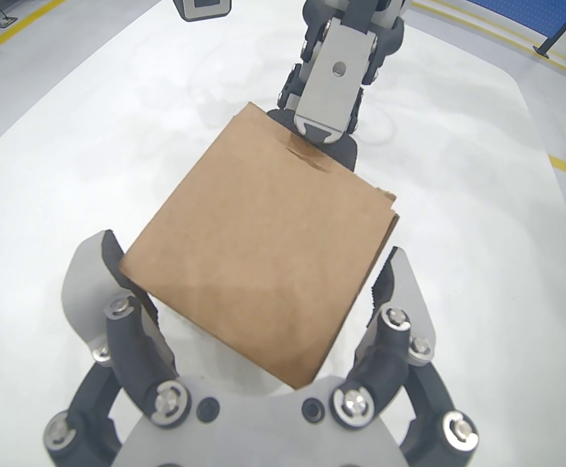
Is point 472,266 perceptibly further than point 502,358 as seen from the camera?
Yes

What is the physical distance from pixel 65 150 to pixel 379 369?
0.262 metres

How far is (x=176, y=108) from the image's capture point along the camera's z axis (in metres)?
0.231

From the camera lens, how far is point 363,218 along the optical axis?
121mm

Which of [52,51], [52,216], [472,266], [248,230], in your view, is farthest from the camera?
[52,51]

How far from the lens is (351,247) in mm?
112

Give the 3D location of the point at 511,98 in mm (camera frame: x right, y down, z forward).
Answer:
(372, -218, 397)

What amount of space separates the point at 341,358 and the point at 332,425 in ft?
0.387

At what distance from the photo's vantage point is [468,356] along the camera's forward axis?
0.183 meters

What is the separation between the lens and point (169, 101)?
233mm

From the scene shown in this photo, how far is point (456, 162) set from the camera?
28.5 centimetres

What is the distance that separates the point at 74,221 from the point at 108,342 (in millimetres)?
146

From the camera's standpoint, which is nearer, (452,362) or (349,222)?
(349,222)

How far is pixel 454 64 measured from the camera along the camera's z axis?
40.4 cm

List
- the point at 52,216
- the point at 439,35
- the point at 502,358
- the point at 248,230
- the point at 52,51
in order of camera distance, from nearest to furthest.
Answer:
the point at 248,230 → the point at 52,216 → the point at 502,358 → the point at 52,51 → the point at 439,35

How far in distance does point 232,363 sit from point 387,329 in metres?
0.103

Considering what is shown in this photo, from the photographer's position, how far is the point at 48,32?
46.19 inches

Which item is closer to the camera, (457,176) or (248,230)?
(248,230)

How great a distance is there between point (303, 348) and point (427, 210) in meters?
0.207

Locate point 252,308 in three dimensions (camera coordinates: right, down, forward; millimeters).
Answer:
(-11, 28, 90)

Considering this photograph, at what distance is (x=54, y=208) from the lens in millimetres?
162

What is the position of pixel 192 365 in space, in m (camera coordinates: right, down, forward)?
(-0.053, 0.078, 0.139)

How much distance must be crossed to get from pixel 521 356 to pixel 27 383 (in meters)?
0.341
